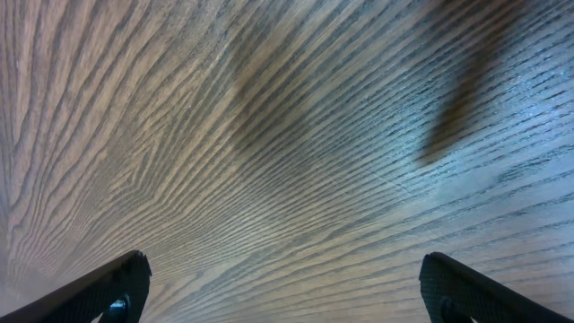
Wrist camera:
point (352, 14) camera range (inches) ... 3
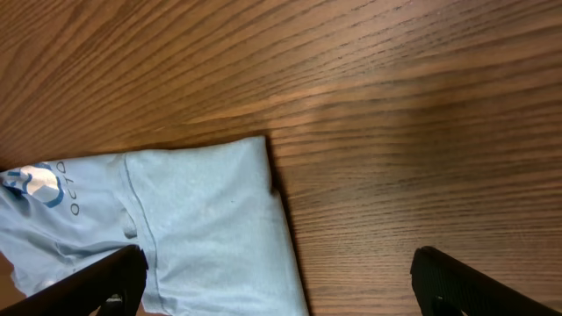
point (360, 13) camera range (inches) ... 6
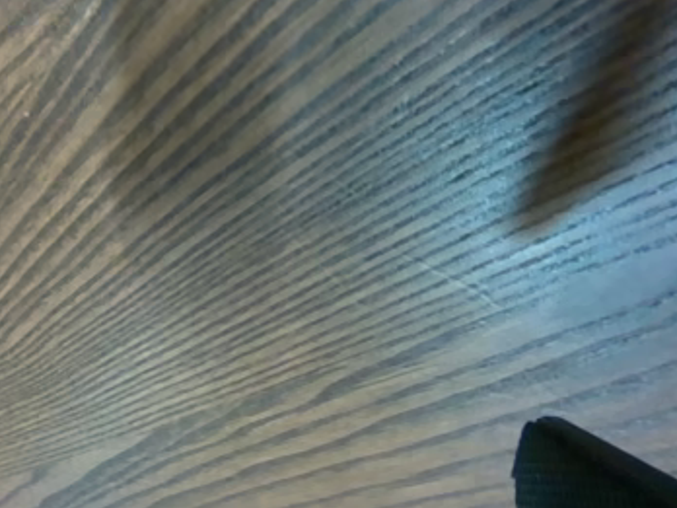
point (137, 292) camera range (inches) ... 6
